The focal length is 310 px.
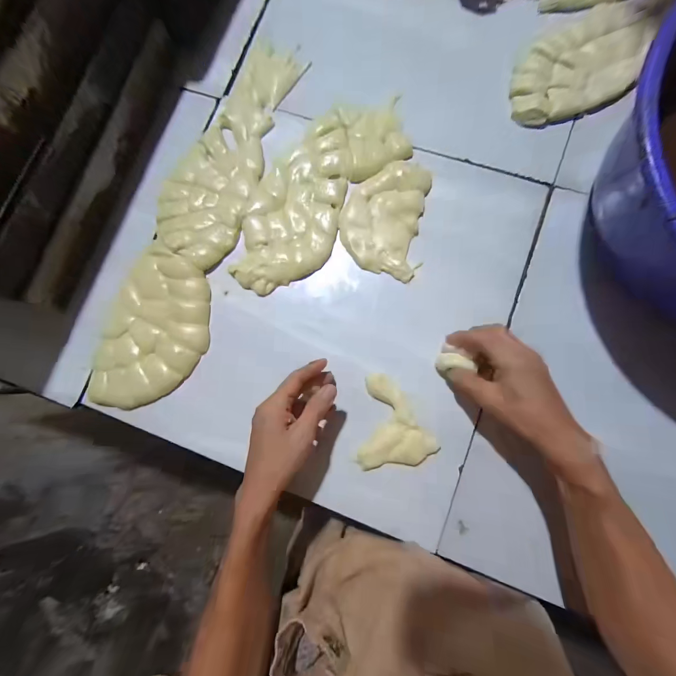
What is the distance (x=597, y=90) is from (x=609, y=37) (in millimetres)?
91

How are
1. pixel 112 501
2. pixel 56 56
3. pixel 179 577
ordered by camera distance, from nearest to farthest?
pixel 56 56 < pixel 179 577 < pixel 112 501

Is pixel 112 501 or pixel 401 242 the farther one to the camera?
pixel 112 501

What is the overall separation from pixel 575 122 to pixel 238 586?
0.674m

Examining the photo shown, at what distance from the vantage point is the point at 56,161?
0.359m

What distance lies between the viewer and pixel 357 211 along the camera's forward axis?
419 millimetres

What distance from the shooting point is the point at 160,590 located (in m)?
0.580

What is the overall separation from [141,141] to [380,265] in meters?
0.412

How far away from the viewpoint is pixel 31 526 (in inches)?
25.40

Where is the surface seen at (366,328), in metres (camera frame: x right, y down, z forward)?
(0.044, -0.014, 0.463)

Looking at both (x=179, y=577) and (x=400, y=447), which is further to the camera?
(x=179, y=577)

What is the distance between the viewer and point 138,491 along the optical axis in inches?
32.32

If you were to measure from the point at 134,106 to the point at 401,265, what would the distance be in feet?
1.461

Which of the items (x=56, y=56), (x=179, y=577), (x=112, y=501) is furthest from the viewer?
(x=112, y=501)

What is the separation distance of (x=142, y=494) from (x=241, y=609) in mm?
728

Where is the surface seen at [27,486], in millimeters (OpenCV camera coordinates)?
(-711, 341, 699)

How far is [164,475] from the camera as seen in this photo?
2.901ft

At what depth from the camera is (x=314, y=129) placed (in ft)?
1.448

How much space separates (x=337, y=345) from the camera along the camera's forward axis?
17.97 inches

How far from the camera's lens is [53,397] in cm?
41.3

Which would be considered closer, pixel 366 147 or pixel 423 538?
pixel 423 538

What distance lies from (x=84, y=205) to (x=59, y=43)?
164 millimetres

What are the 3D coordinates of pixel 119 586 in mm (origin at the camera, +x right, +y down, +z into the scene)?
(-390, 445, 545)
